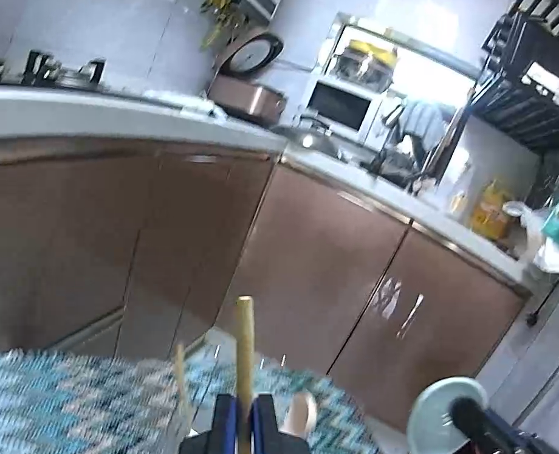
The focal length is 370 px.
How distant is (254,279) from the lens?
4.115 ft

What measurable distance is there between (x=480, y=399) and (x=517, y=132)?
5.030ft

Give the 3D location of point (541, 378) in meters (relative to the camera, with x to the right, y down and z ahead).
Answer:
(0.698, 0.344, 0.740)

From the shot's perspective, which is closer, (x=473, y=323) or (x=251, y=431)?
(x=251, y=431)

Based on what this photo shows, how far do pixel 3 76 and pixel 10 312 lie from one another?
1.110ft

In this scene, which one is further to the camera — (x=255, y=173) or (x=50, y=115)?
(x=255, y=173)

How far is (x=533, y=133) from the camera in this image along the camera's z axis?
1191mm

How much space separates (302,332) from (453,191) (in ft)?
2.98

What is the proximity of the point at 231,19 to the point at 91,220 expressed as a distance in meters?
1.29

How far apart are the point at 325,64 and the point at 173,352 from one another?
1392mm

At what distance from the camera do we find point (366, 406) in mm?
1187

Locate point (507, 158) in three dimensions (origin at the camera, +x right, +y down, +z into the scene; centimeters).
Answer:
(100.7, -35.4, 143.0)

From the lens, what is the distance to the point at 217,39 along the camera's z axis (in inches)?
58.12

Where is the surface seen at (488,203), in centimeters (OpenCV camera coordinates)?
(87.9, -13.8, 140.8)

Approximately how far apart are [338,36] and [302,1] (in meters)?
0.25

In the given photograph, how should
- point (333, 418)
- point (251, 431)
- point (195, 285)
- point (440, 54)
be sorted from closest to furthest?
point (251, 431) → point (333, 418) → point (195, 285) → point (440, 54)

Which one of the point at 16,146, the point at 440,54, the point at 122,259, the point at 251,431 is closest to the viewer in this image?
the point at 251,431

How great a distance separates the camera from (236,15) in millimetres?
1396

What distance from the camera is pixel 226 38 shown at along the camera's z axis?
4.979ft

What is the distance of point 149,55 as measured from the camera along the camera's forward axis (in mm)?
1195

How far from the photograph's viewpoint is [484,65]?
1.40 metres

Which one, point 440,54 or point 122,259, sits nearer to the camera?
point 122,259

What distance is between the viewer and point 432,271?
1.07m
